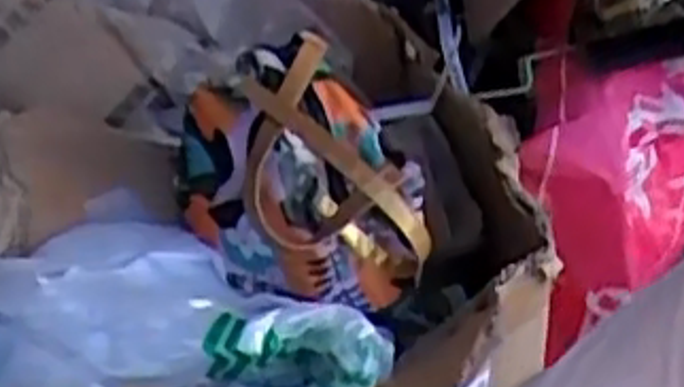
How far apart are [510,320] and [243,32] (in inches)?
15.40

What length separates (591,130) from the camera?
98.7 centimetres

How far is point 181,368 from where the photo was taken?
78.9 centimetres

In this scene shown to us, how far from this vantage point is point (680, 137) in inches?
42.35

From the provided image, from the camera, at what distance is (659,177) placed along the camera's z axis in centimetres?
109.1

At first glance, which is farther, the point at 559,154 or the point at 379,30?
the point at 379,30

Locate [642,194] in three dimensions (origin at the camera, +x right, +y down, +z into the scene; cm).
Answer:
(25.4, 0.1, 105.6)

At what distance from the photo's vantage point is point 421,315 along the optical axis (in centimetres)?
97.4

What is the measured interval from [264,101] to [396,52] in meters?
0.239

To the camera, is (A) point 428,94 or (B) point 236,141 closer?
(B) point 236,141

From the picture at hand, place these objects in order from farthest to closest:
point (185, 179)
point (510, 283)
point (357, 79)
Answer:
point (357, 79) → point (185, 179) → point (510, 283)

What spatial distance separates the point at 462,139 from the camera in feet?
3.315

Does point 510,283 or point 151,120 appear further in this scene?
point 151,120

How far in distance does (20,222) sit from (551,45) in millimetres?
444

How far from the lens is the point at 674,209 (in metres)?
1.124

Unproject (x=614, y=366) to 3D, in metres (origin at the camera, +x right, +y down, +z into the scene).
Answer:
(0.070, 0.045, 0.320)

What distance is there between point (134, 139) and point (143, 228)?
21.9cm

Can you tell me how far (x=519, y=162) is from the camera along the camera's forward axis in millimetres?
950

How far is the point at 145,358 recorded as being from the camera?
778 mm

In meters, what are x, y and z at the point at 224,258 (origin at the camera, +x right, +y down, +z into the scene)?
(-0.086, 0.047, 0.896)

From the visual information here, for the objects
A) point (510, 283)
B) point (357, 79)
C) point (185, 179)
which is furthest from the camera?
point (357, 79)

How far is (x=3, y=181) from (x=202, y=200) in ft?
0.491

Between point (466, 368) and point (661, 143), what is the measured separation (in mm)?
347
